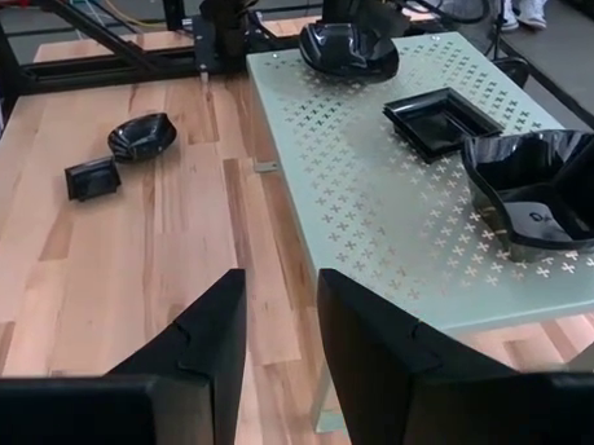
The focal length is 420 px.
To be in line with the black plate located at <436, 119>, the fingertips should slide 13.4 cm to the right.
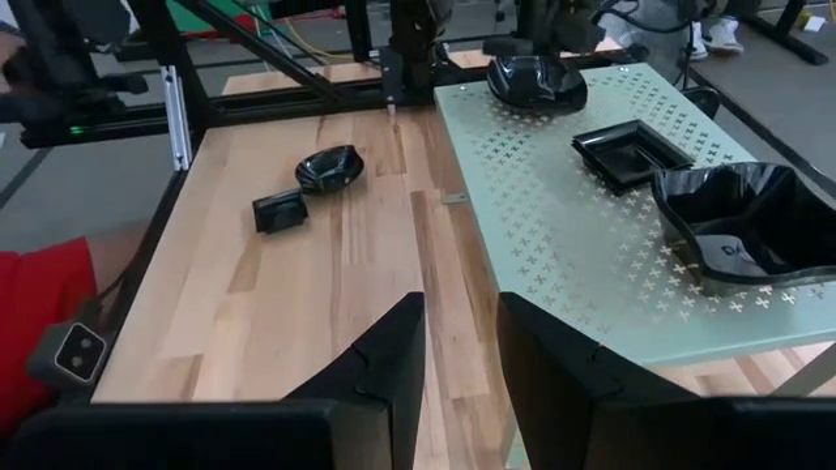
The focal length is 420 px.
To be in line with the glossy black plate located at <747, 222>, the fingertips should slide 19.7 cm to the right.
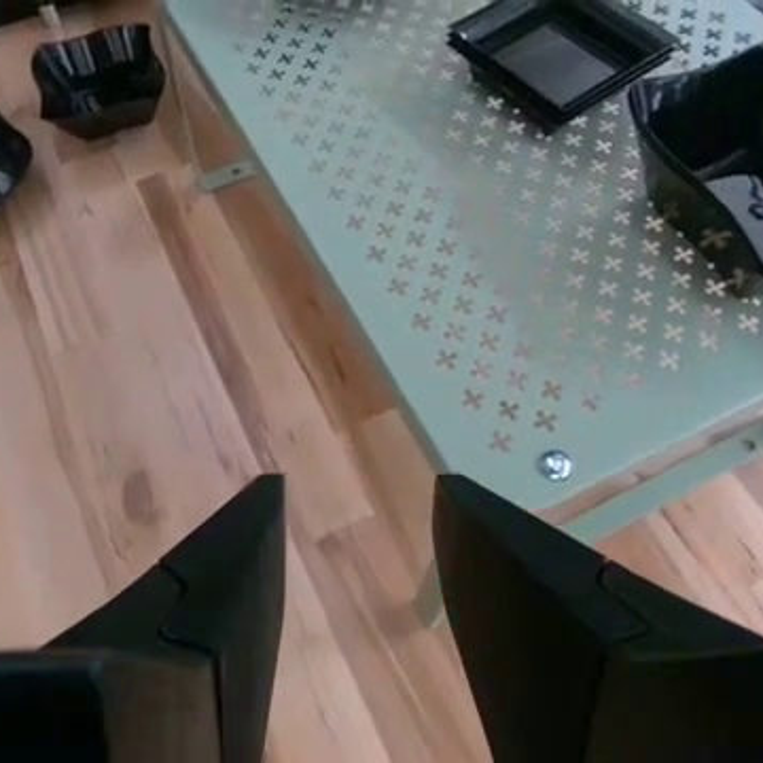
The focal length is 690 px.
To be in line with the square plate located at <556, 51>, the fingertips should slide 8.7 cm to the right.
